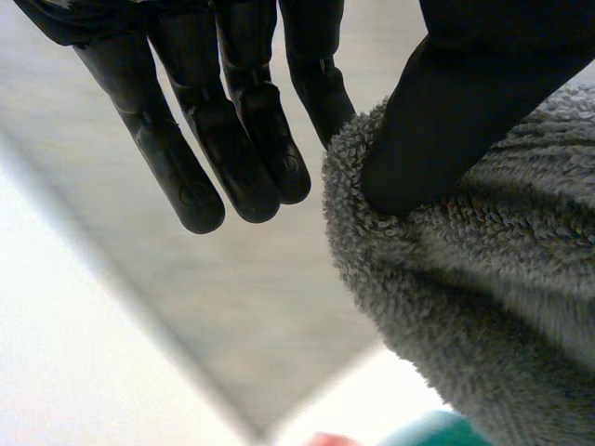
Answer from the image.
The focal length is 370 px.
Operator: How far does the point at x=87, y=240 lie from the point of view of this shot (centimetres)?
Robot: The depth is 54.1 centimetres.
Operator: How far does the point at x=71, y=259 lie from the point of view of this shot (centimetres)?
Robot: The depth is 51.4 centimetres.
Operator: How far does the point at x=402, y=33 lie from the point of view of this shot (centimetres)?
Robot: The depth is 55.4 centimetres.
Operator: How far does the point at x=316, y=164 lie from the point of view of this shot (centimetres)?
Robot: The depth is 55.7 centimetres.
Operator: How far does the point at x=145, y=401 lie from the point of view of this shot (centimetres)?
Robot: The depth is 48.8 centimetres.
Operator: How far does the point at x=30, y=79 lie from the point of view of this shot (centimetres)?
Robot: The depth is 52.1 centimetres.
